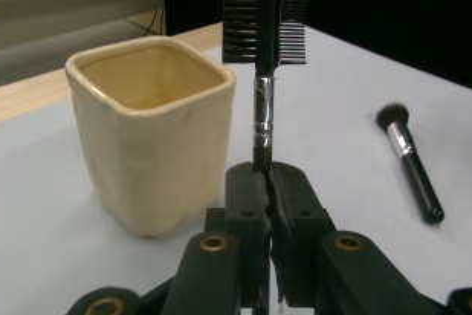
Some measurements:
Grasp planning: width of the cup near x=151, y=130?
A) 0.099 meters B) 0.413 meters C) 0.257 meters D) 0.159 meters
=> A) 0.099 meters
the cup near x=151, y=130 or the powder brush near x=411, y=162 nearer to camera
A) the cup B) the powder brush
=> A) the cup
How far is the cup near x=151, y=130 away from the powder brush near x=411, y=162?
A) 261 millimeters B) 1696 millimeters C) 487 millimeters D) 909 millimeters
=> A) 261 millimeters
